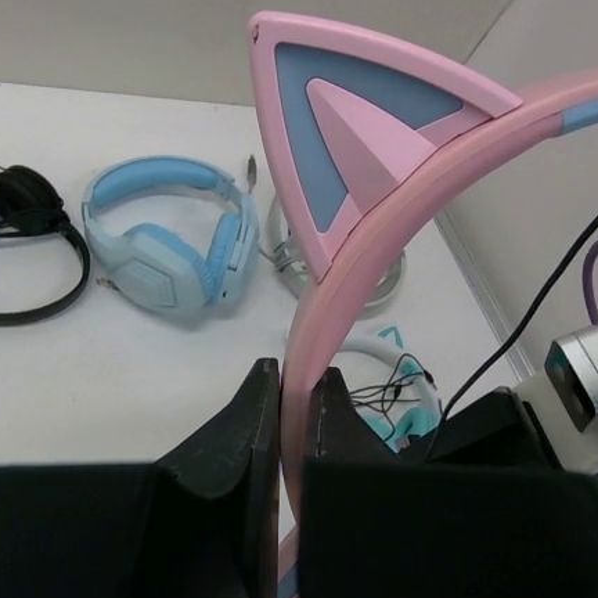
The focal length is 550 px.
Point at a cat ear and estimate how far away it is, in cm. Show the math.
Pixel: (357, 104)
Edges: (264, 13), (407, 177)
Apparent size = √((407 - 264)² + (177 - 13)²) = 218 px
Real size ≈ 3.9 cm
Depth = focal length · real size / apparent size = 550 · 3.9 / 218 = 9.8 cm
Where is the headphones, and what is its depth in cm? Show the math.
Pixel: (154, 267)
Edges: (87, 236), (256, 236)
Apparent size = 256 - 87 = 169 px
Real size ≈ 17.7 cm
Depth = focal length · real size / apparent size = 550 · 17.7 / 169 = 57.6 cm
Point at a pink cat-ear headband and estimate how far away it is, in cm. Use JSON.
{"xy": [379, 128], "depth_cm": 10.2}
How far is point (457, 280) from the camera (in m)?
0.88
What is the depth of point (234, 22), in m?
0.73
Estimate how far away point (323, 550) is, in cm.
3.2
